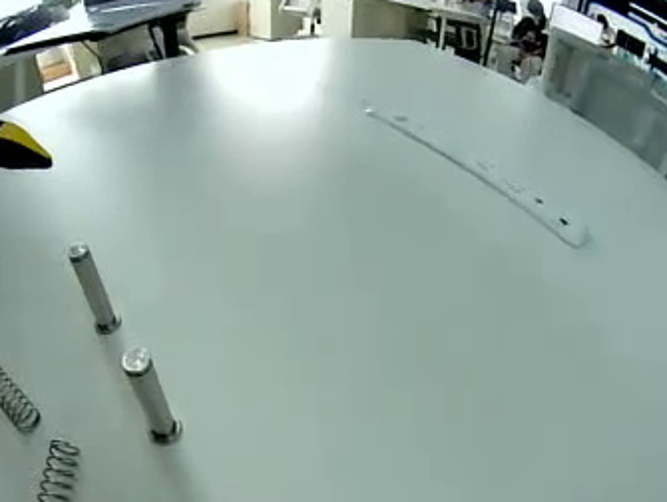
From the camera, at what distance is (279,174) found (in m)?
0.373

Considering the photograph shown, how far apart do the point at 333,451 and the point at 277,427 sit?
2.9 centimetres

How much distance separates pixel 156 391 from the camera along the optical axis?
14.9 centimetres

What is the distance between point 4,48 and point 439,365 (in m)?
2.308

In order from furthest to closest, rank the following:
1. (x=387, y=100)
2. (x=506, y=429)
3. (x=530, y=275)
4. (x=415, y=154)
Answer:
(x=387, y=100)
(x=415, y=154)
(x=530, y=275)
(x=506, y=429)

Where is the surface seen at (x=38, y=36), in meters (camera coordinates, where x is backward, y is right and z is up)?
(-0.643, -0.550, 0.495)

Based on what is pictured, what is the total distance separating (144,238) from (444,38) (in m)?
4.196

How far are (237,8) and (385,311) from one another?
4.807 m

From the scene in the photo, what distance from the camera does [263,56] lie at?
0.732 metres

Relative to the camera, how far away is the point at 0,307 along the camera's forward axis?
21.9 cm

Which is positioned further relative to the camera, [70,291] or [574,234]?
[574,234]

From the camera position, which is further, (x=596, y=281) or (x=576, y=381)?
(x=596, y=281)

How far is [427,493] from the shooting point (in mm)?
171

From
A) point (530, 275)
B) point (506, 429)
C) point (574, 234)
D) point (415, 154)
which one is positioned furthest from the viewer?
point (415, 154)

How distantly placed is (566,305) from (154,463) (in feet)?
0.996

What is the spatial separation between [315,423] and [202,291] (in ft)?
0.360

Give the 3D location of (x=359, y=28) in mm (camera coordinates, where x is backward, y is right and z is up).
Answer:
(-3444, 330, 2010)

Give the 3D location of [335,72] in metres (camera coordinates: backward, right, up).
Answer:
(-0.670, 0.017, 0.301)

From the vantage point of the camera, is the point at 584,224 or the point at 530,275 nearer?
the point at 530,275

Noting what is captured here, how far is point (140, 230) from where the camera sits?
0.959ft

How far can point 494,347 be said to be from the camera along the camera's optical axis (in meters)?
0.249

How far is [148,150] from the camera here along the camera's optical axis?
0.396 metres

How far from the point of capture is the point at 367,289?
270 millimetres
